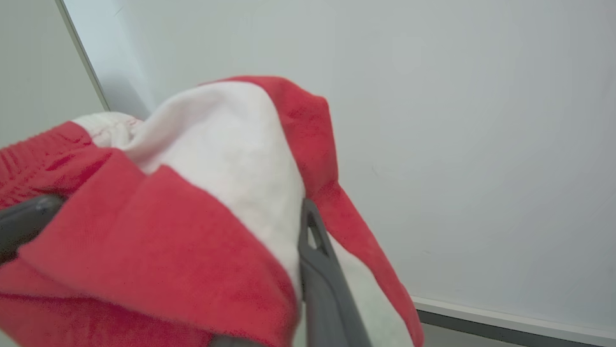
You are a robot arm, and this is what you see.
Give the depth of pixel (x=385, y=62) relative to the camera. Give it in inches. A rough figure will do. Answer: 20 inches
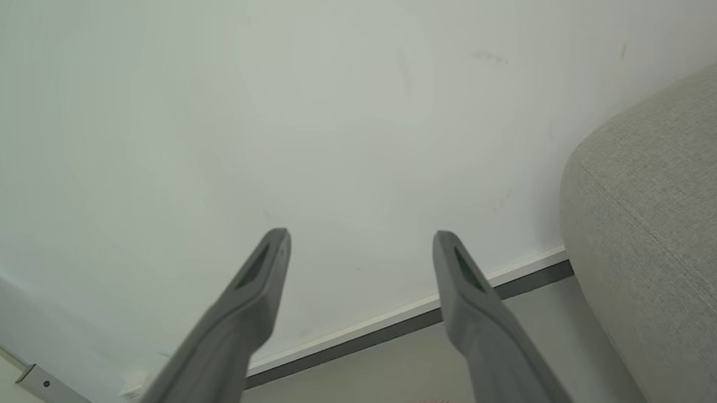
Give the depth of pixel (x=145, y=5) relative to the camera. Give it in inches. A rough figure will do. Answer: 20 inches
